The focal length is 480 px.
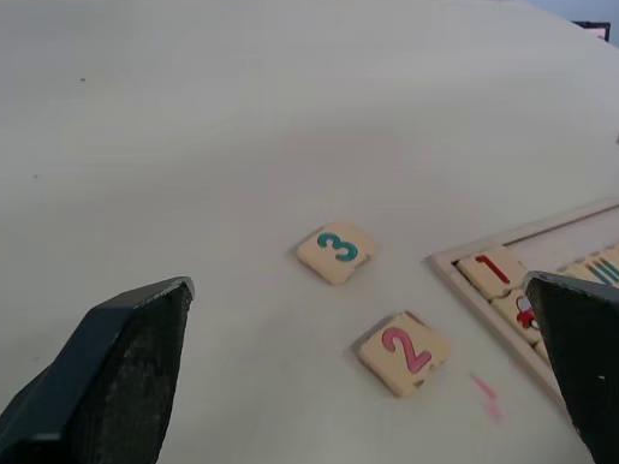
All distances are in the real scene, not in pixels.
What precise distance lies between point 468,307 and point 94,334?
0.194 meters

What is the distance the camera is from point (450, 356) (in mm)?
204

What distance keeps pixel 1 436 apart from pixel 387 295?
184 mm

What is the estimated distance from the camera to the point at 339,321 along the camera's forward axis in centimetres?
20.6

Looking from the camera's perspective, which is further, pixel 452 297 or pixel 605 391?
pixel 452 297

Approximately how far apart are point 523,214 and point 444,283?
0.101 meters

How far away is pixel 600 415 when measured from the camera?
0.076 metres

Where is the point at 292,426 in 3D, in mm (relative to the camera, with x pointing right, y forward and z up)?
(-6, 166, -69)

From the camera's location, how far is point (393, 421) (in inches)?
6.92

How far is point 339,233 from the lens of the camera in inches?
9.62

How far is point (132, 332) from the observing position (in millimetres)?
71

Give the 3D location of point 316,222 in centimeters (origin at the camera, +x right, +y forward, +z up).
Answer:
(0.4, 25.1, 0.5)

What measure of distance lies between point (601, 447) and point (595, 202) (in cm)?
30.5

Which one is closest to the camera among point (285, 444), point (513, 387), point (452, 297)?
point (285, 444)

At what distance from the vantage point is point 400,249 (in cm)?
25.0

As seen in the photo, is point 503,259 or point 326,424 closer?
point 326,424

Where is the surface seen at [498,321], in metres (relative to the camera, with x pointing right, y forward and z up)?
(0.090, 0.222, -0.043)

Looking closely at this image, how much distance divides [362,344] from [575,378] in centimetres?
12.0

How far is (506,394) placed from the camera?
19.5 cm

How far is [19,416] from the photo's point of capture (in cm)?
5.6

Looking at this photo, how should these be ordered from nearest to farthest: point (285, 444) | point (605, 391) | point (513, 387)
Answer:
point (605, 391)
point (285, 444)
point (513, 387)

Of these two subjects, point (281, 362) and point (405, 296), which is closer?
point (281, 362)

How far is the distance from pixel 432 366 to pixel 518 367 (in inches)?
1.72
